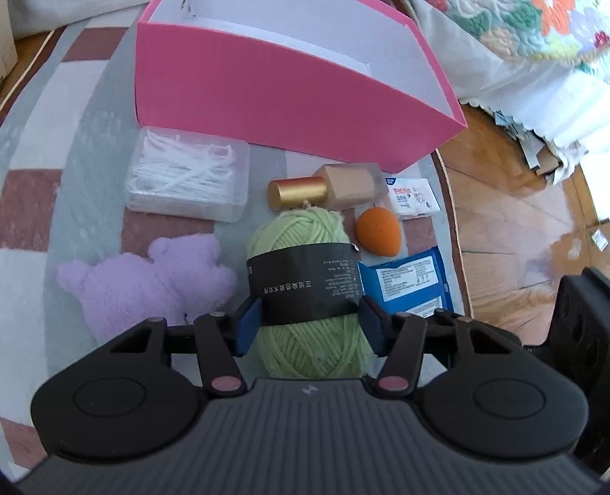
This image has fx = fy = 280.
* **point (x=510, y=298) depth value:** 395 millimeters
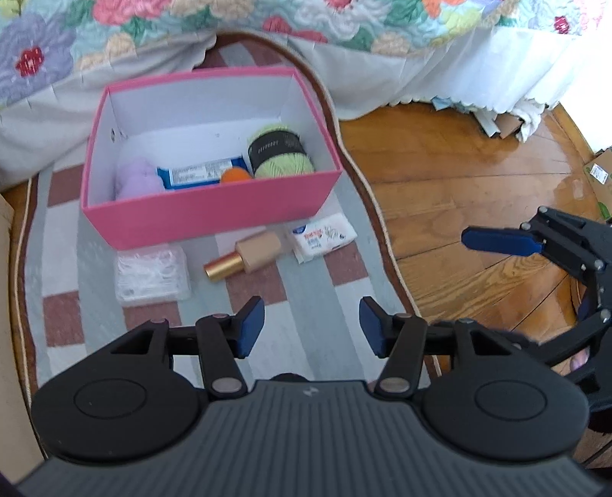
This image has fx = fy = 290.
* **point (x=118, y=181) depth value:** 320 millimeters
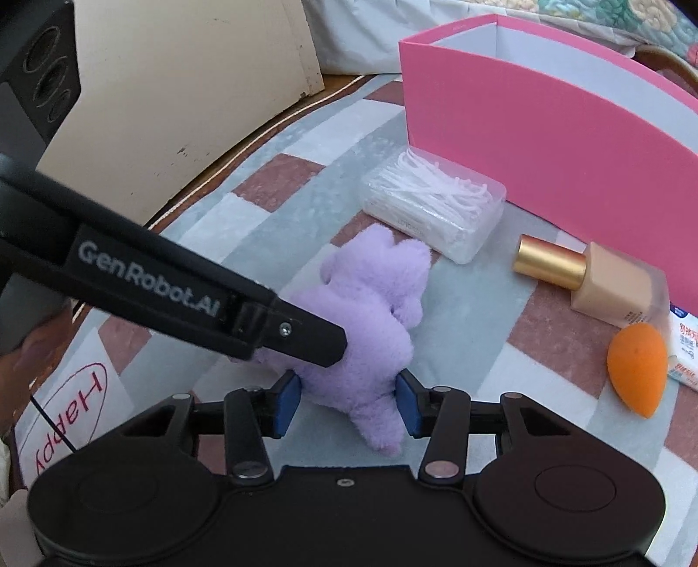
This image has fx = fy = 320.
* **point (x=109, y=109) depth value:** 187 millimeters
